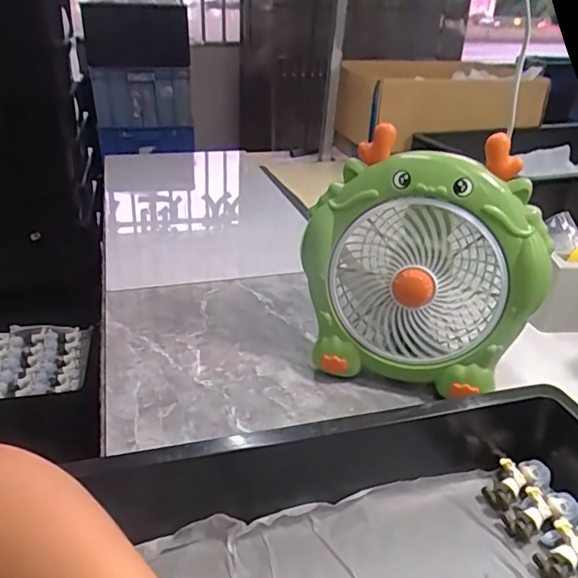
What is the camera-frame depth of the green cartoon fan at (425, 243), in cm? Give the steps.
Edge pixels: (390, 125), (390, 379)
Physical span parallel to the image plane ≈ 29.2 cm
Apparent span = 379 - 125 = 254 px
Focal length ≈ 530 px
Depth = focal length · physical span / apparent span = 530 · 29.2 / 254 = 60.9 cm
